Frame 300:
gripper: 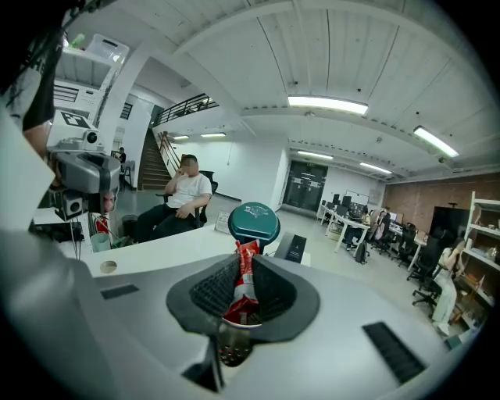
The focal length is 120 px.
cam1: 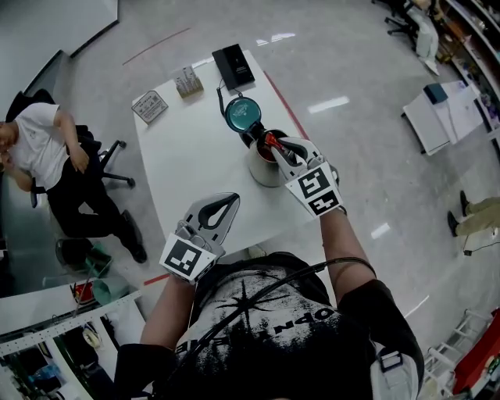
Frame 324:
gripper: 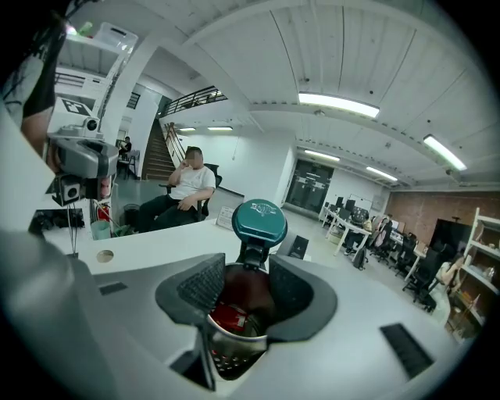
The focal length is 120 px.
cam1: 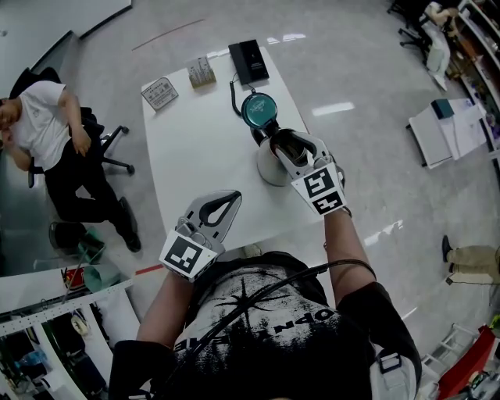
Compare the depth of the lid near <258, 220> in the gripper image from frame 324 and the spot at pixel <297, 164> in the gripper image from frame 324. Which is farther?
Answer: the spot at pixel <297, 164> in the gripper image from frame 324
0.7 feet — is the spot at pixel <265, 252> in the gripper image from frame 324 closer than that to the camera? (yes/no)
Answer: yes
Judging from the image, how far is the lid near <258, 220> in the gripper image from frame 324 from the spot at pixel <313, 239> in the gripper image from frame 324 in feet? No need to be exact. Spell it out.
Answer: eleven feet
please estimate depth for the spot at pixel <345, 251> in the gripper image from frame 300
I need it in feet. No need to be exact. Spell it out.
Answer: seven feet
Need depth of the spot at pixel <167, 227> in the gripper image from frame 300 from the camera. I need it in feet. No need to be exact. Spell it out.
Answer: three feet
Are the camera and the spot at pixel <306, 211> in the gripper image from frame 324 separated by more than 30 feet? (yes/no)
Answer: no
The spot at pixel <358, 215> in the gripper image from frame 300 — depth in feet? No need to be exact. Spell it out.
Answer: six feet
